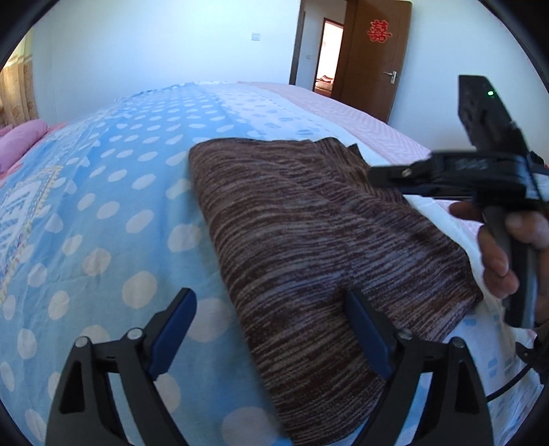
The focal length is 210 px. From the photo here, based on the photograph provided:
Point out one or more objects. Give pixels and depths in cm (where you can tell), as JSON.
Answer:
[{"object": "brown door", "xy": [373, 58]}, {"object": "brown striped knit garment", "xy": [319, 240], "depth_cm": 12.8}]

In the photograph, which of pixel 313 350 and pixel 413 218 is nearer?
pixel 313 350

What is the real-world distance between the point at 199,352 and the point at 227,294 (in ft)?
0.141

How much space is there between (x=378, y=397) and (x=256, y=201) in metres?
0.142

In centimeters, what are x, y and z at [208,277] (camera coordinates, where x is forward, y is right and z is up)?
(13.9, -4.1, -3.0)

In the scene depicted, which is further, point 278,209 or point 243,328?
point 278,209

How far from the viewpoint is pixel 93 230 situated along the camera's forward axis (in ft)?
0.514

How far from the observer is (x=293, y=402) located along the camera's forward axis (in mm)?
76

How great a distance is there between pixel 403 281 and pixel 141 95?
1.144 metres

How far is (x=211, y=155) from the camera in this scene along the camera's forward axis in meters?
0.192

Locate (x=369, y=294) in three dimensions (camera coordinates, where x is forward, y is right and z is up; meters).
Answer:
(0.111, 0.060, -0.037)

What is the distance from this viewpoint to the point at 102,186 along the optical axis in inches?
8.07

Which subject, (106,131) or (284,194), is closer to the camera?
(284,194)

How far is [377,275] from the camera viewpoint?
0.391 ft

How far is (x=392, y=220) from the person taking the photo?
0.157 meters

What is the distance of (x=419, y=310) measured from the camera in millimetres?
104

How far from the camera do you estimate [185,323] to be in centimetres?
9.2

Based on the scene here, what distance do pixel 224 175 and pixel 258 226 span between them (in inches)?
2.59
